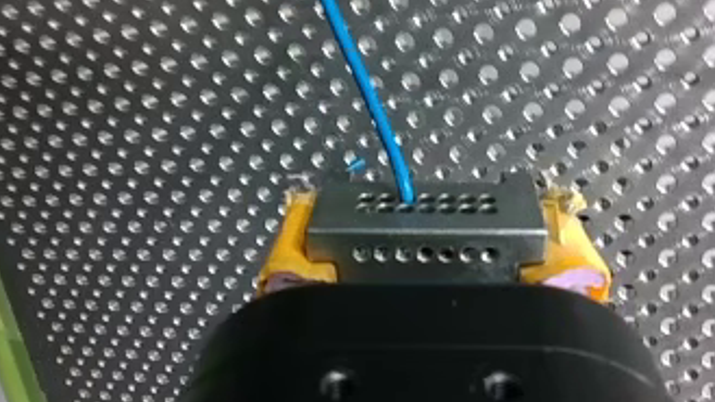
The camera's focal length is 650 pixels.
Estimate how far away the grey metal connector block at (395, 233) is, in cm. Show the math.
True size ≈ 4.2 cm
Endpoints: (307, 238), (543, 226)
Size in the image = √((543 - 307)² + (238 - 226)²) = 236 px
Distance = focal length × true size / size in the image = 650 × 4.2 / 236 = 11.6 cm
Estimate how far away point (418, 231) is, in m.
0.116
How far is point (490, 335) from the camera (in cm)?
8.3
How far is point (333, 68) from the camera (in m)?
0.340
